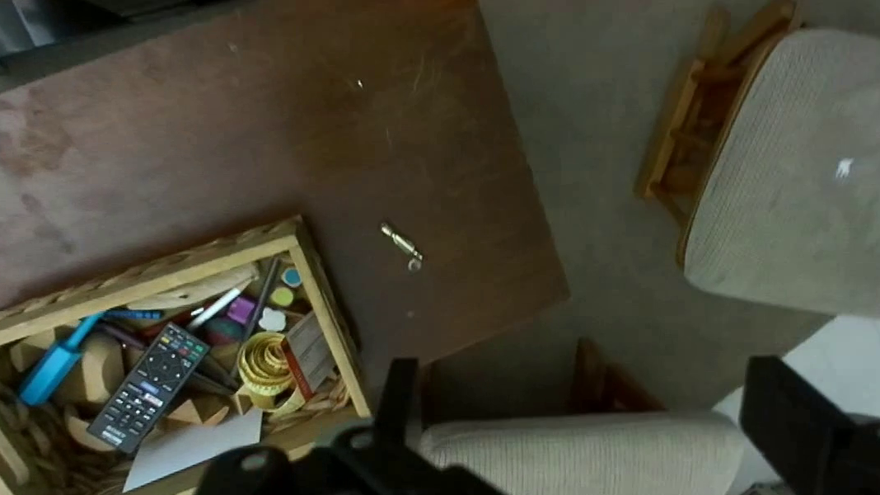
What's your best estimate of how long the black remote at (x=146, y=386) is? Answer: 13.6 centimetres
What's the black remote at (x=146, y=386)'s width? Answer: 5.1 centimetres
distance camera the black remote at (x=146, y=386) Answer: 59.7 centimetres
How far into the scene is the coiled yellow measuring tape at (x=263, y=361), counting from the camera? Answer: 61.7 centimetres
